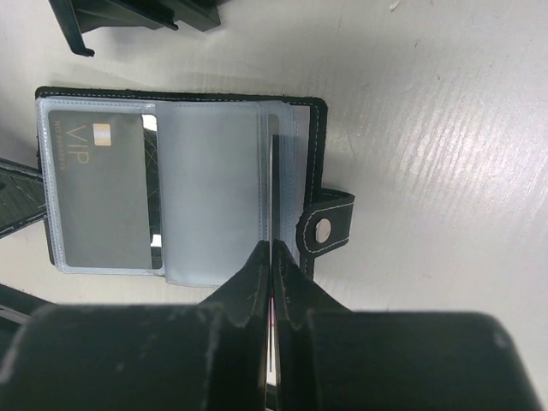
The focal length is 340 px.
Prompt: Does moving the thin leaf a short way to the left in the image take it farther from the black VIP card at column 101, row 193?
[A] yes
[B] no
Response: [B] no

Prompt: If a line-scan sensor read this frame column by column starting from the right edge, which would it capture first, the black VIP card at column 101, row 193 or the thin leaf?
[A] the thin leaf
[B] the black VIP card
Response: [A] the thin leaf

